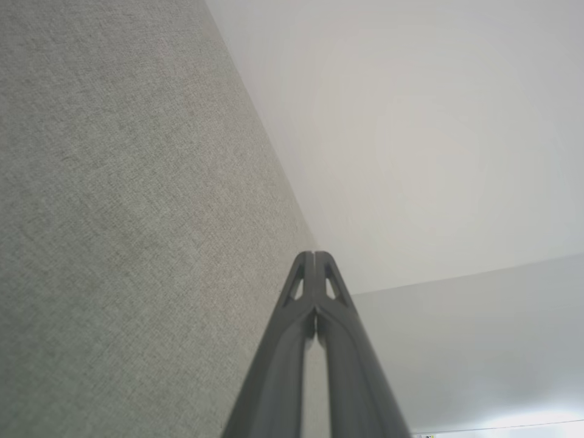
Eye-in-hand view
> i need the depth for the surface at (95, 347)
It's about 14.6cm away.
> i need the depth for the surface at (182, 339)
It's about 18.8cm away.
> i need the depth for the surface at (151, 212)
It's about 18.9cm away.
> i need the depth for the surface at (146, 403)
It's about 16.2cm away.
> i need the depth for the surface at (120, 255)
It's about 16.6cm away.
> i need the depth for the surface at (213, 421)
It's about 19.7cm away.
